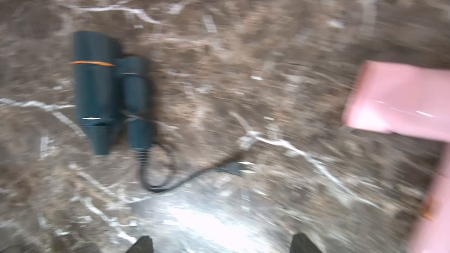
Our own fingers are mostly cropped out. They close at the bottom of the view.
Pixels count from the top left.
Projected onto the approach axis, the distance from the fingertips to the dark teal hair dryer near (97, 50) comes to 8.4 inches.
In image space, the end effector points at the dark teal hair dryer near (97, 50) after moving up.
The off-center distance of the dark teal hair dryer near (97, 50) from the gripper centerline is 6.9 inches left.
